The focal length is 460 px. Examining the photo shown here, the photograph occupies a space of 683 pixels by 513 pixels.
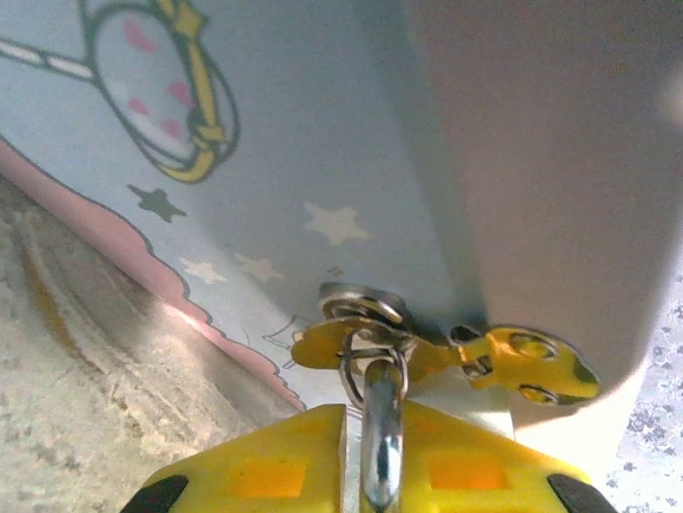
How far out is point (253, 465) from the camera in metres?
0.070

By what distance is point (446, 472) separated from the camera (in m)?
0.066

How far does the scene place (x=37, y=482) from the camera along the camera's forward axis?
68mm

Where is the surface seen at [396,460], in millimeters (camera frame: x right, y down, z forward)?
(8, 29, 65)

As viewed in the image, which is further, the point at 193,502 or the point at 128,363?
the point at 128,363

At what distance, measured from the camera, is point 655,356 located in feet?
2.125

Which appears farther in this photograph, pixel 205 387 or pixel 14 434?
pixel 205 387

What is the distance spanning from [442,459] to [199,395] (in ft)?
0.170

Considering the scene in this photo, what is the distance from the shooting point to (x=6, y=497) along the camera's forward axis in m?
0.064

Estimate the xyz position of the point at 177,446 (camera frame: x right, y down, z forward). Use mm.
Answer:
(-32, 37, 91)

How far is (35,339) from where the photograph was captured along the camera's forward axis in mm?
66

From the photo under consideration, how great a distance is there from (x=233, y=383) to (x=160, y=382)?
21mm

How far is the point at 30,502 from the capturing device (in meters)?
0.067

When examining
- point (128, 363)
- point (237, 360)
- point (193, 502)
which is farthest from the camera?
point (237, 360)

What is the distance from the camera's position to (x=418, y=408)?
0.275 ft

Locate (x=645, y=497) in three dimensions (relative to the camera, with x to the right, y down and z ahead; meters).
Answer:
(0.387, 0.305, 0.570)

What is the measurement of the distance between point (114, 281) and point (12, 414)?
0.023 meters

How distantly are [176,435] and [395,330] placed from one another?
1.94 inches

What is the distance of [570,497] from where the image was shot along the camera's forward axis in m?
0.056

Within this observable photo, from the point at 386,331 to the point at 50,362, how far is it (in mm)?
51

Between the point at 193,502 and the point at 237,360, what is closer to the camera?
the point at 193,502

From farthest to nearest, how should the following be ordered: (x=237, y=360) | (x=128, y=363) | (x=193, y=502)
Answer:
(x=237, y=360)
(x=128, y=363)
(x=193, y=502)

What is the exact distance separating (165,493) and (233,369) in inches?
1.74
